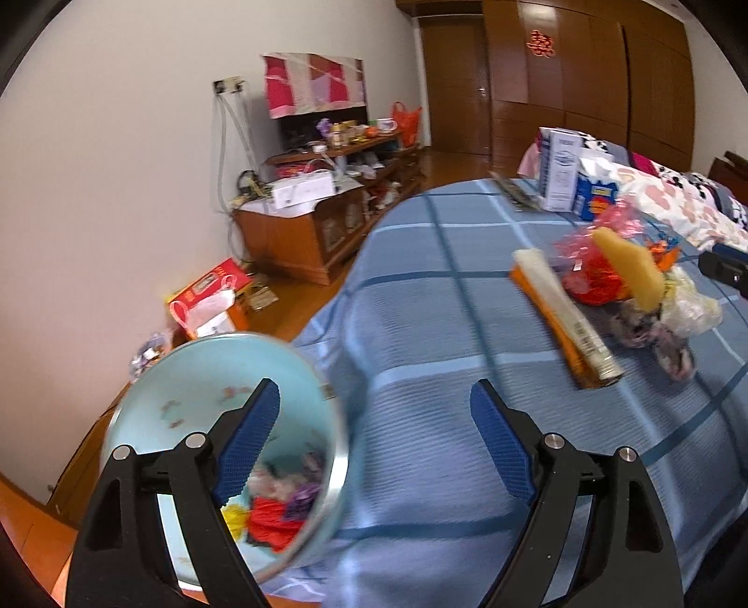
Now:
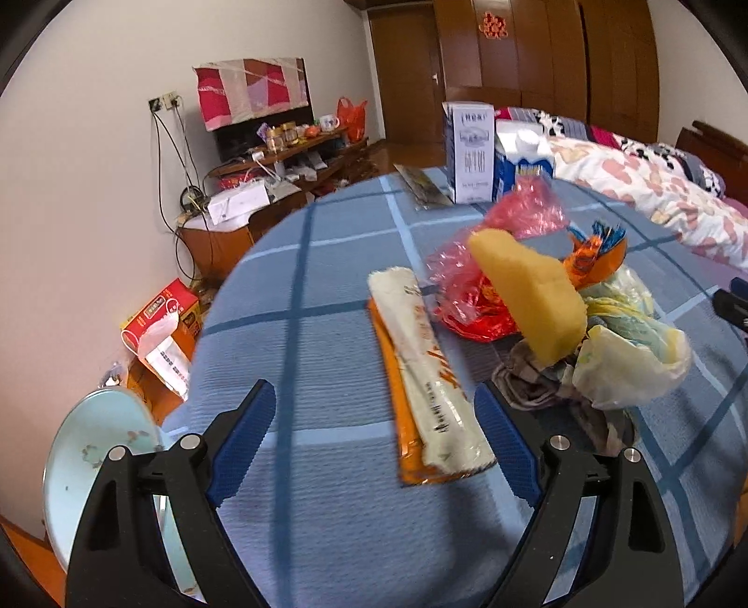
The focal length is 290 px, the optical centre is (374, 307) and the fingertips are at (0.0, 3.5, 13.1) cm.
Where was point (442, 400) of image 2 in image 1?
[589, 334]
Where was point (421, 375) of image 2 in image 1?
[569, 319]
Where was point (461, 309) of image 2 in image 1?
[578, 283]
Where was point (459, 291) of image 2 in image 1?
[577, 270]
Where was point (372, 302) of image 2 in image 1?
[516, 272]
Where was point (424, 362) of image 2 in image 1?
[572, 310]
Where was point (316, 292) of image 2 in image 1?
[464, 261]
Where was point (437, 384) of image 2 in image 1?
[584, 324]
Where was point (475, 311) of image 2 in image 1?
[588, 284]
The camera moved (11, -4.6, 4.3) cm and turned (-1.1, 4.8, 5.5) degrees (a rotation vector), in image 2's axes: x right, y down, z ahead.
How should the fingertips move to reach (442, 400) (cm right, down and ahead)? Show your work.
Same point in image 1: (589, 334)
Lens distortion: too large to triangulate
Depth ≈ 14.1 cm
Right of the camera ≈ 3.5 cm
Down from the camera ≈ 4.8 cm
Offset = (right, down, depth) − fingertips = (3.5, 4.8, 14.1) − (0.0, 3.5, 13.1) = (3.5, 1.3, 1.0) cm
Is that point where the fingertips would close? maybe
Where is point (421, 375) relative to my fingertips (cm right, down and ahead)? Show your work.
Same point in image 1: (569, 319)
Lens distortion: too large to triangulate
Depth ≈ 15.3 cm
Right of the camera = (x − centre x) × depth ÷ focal length = (421 − 374) × 15.3 ÷ 290 = 2.5 cm
Down from the camera = (y − centre y) × depth ÷ focal length = (375 − 307) × 15.3 ÷ 290 = 3.6 cm
Offset = (right, down, depth) − fingertips = (2.5, 3.6, 15.3) − (0.0, 3.5, 13.1) = (2.5, 0.1, 2.2) cm
Is that point where the fingertips would close? no
